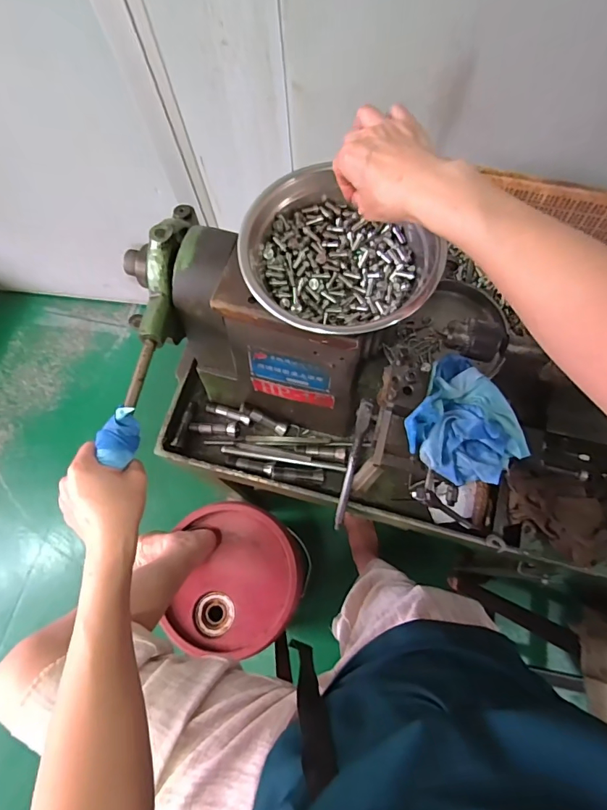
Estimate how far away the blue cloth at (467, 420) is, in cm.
42.2
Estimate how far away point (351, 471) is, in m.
0.558
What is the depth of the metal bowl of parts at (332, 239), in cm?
39.2
